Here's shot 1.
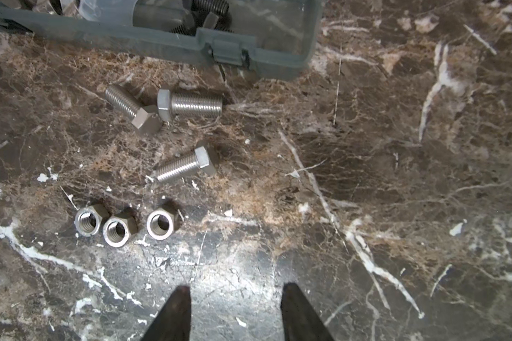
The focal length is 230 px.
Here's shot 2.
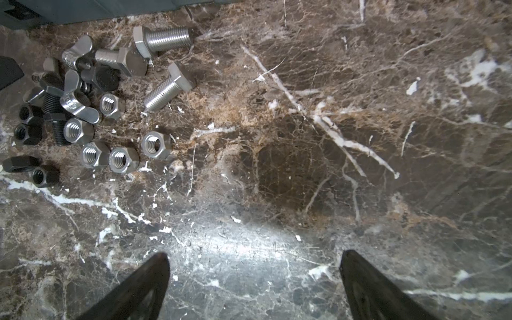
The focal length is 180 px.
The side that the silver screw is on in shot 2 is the left.
